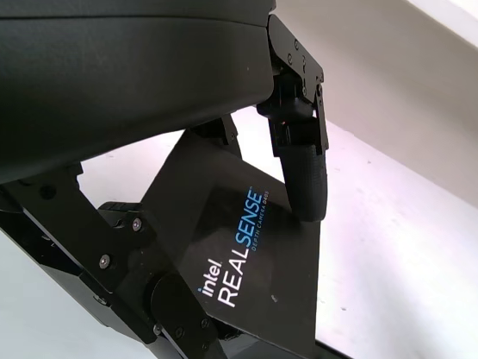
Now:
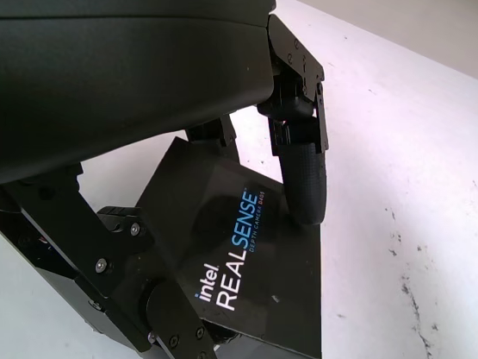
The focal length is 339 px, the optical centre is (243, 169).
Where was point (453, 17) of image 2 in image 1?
[462, 151]
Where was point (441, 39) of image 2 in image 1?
[451, 166]
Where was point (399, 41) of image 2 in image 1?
[415, 163]
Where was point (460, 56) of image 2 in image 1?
[466, 181]
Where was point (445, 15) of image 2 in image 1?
[455, 149]
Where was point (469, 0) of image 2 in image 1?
[476, 140]
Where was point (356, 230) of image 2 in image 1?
[400, 355]
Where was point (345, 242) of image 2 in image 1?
out of view
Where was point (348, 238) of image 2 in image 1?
out of view
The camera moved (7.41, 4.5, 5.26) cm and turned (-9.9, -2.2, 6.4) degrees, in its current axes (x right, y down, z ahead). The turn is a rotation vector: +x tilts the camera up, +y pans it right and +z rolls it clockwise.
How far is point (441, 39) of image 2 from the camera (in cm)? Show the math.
In image 1: (451, 166)
Lens distortion: small
Corrected for the turn = (451, 166) rotated by (9.9, 2.2, -6.4) degrees = (469, 81)
Disparity in y = 81 − 39 = 42 px
Pixels from centre = 81 − 169 = -88 px
Depth = (focal length × move down − pixels from centre × move ahead) / disparity = (339 × 4.5 − (-88) × 5.26) / 42 = (1525.5 − (-462.88)) / 42 = 1988.38 / 42 = 47.3 cm
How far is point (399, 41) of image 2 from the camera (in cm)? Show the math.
In image 1: (415, 163)
Lens distortion: small
Corrected for the turn = (415, 163) rotated by (9.9, 2.2, -6.4) degrees = (431, 82)
Disparity in y = 82 − 41 = 41 px
Pixels from centre = 82 − 169 = -87 px
Depth = (focal length × move down − pixels from centre × move ahead) / disparity = (339 × 4.5 − (-87) × 5.26) / 41 = (1525.5 − (-457.62)) / 41 = 1983.12 / 41 = 48.4 cm
